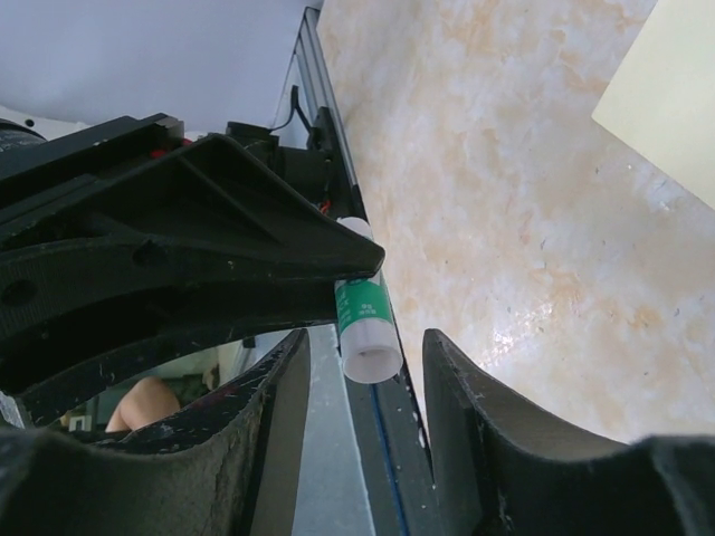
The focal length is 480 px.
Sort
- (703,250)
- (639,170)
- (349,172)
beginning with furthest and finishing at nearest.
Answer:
(349,172) > (639,170) > (703,250)

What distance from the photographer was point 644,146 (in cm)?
20.7

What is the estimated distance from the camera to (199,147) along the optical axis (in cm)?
17.5

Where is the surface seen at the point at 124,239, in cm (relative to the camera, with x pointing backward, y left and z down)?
(-13.6, 6.4, -0.8)

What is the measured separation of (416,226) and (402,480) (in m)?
0.212

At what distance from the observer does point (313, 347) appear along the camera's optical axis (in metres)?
0.618

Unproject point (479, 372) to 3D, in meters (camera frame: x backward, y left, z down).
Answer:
(-0.106, -0.027, 0.023)

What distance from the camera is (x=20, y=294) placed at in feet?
0.404

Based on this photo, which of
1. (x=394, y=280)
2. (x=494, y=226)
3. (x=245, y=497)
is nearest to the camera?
(x=245, y=497)

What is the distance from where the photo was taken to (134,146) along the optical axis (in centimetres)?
17.2

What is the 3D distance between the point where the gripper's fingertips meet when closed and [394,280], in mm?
283

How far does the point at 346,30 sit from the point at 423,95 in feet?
0.753

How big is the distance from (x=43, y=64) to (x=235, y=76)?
266mm

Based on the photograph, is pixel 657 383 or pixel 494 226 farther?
pixel 494 226

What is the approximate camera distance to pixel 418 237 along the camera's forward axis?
1.288 ft

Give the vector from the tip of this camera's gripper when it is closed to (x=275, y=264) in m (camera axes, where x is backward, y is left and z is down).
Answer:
(-0.011, 0.030, -0.023)

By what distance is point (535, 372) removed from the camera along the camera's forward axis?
0.873 feet

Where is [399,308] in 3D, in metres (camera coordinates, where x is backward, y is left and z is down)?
(-0.419, -0.037, 0.035)

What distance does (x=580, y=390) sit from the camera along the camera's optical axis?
0.236m

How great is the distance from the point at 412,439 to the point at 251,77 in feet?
2.116

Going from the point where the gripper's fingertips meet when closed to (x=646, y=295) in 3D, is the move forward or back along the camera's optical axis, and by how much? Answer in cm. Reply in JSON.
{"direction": "forward", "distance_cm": 5.6}

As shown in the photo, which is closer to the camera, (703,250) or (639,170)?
(703,250)

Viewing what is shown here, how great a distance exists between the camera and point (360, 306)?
16.6 cm

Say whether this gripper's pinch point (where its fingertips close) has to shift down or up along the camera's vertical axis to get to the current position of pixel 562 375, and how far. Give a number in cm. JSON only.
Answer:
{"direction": "down", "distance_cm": 3.5}

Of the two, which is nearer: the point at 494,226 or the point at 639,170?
the point at 639,170

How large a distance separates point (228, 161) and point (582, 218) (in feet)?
0.565

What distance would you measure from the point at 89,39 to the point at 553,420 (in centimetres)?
81.6
